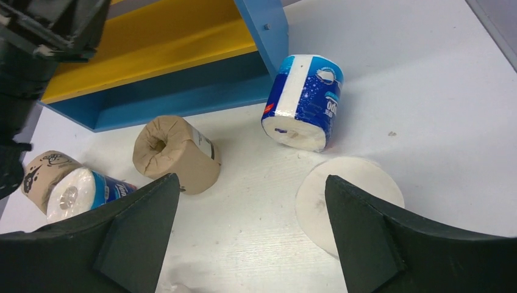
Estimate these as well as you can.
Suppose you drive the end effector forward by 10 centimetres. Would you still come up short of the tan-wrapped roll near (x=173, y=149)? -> Yes.
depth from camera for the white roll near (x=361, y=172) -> 29.2 centimetres.
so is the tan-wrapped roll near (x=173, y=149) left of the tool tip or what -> Yes.
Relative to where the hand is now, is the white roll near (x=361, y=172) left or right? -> Right.
